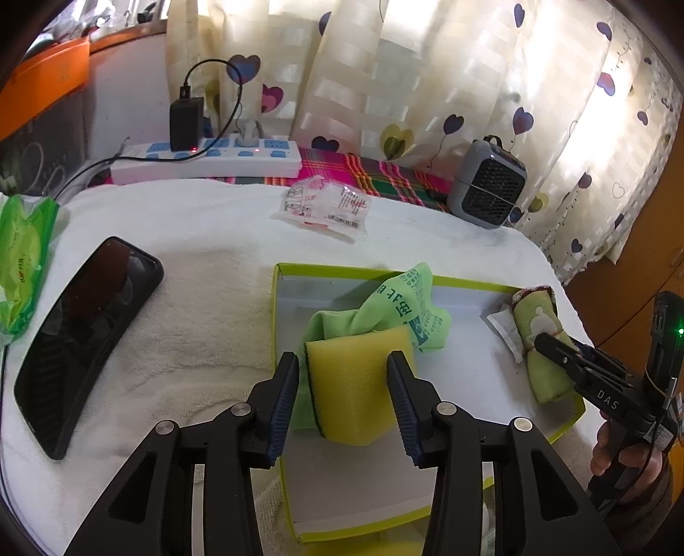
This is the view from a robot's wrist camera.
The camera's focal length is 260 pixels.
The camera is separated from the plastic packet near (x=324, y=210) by 23.7 cm.
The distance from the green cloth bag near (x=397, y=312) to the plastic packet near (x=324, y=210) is 13.3 cm.
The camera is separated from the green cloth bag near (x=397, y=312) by 14.9 cm.
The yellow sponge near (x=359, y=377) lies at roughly 11.2 cm from the camera.
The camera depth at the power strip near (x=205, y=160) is 25.0 cm.
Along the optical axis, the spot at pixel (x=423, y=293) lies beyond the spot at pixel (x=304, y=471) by 5.5 cm.
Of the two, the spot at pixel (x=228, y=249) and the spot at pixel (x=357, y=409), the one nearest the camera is the spot at pixel (x=357, y=409).
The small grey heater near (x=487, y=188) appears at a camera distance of 32.8 cm.
